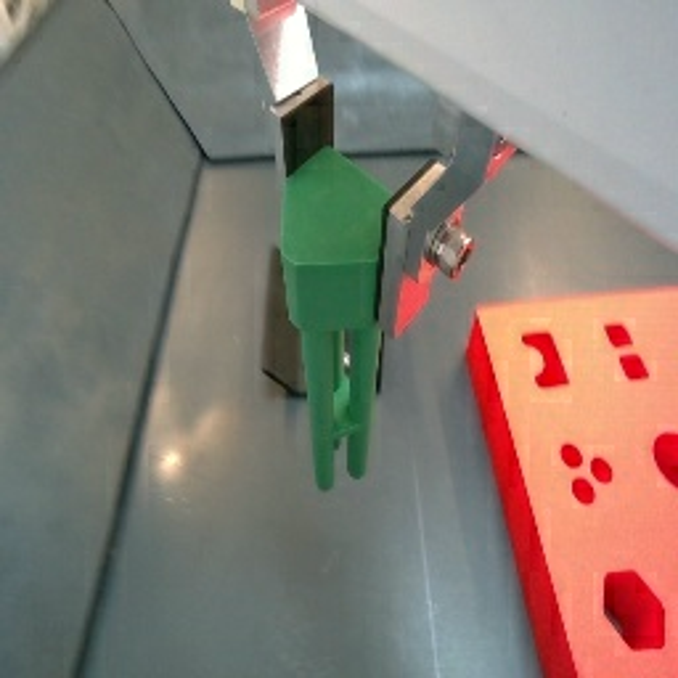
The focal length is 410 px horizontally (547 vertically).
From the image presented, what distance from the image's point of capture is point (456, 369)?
1.293ft

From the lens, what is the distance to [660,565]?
0.845 feet

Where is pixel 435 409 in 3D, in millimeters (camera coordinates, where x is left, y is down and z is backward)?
(-95, 48, -375)

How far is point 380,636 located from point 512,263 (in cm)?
32.2

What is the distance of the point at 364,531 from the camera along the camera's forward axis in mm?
326

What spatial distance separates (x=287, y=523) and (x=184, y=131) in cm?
43.5

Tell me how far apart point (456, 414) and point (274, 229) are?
0.270m

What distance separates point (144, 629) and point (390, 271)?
29.1 cm

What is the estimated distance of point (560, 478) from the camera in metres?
0.287

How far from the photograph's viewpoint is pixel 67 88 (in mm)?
432

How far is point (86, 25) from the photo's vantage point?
1.581 feet

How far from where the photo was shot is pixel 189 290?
0.460 meters

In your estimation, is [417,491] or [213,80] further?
[213,80]

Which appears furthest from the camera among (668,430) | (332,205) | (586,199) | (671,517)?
(586,199)

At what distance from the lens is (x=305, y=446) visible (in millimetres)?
364

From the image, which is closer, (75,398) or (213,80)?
(75,398)

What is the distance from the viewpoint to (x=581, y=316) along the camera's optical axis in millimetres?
353

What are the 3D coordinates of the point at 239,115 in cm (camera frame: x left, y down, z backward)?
(12.5, -23.0, -56.4)

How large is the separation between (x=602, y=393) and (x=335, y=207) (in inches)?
11.03

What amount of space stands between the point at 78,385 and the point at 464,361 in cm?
34.7

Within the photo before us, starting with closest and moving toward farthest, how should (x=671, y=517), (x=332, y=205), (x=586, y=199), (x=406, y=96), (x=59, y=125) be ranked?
1. (x=332, y=205)
2. (x=671, y=517)
3. (x=59, y=125)
4. (x=586, y=199)
5. (x=406, y=96)

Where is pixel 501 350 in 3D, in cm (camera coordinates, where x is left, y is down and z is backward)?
(-14.1, 0.7, -34.0)

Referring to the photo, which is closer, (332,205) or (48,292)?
(332,205)
